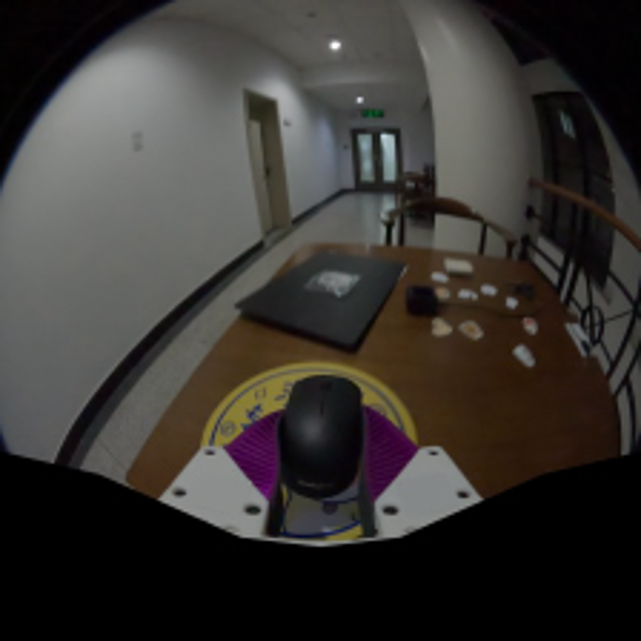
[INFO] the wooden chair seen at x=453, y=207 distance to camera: 109 centimetres
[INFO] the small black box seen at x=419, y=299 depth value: 38 centimetres
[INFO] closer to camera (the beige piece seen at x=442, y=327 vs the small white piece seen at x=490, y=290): The beige piece
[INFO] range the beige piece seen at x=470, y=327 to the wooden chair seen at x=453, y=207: 106 centimetres
